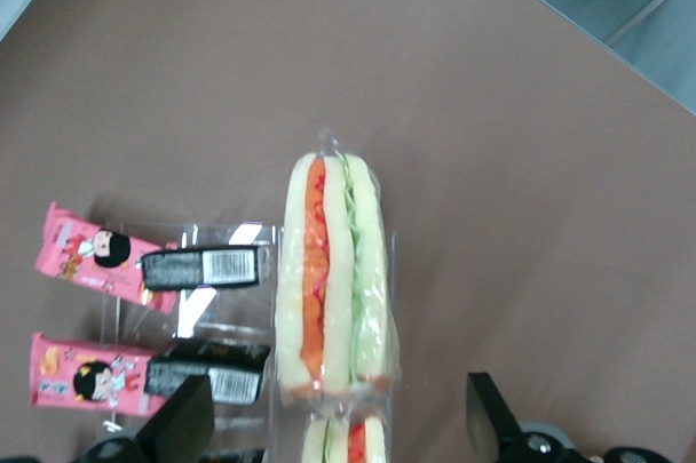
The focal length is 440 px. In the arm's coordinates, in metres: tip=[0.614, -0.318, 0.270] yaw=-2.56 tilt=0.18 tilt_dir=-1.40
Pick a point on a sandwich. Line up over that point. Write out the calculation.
Sandwich: at (345, 460)
Spot straight below the gripper: (343, 347)
Error right in the image ≈ 0.000 m
Error up in the image ≈ -0.082 m
Image right, in the arm's axes = (cos(yaw), sin(yaw)) = (cos(-2.56), sin(-2.56)) = (-0.836, -0.549)
Image up, in the arm's axes = (-sin(yaw), cos(yaw)) = (0.549, -0.836)
Move = error right × image right + error up × image up = 0.000 × (-0.836, -0.549) + (-0.082) × (0.549, -0.836) = (-0.045, 0.069) m
Goal = tip + move = (0.614, -0.318) + (-0.045, 0.069) = (0.569, -0.249) m
Distance to move = √((-0.045)² + 0.069²) = 0.082 m
Lined up before the move (within 0.02 m)? 0.082 ≥ 0.02, so no
